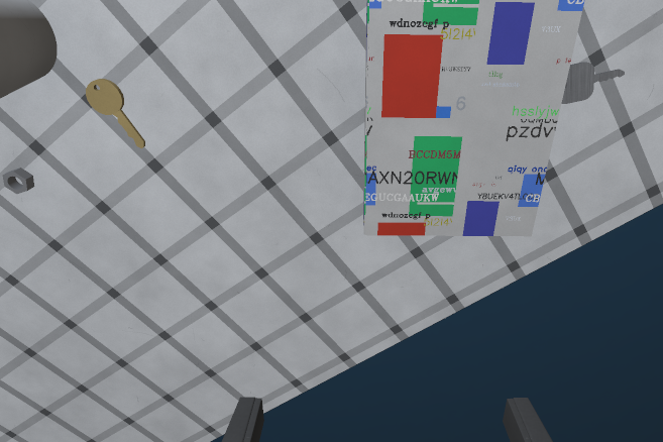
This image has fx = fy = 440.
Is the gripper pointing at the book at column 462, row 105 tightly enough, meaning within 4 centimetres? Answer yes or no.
No
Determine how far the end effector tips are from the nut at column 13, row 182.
33.9 centimetres
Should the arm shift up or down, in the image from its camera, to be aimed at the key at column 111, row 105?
Up
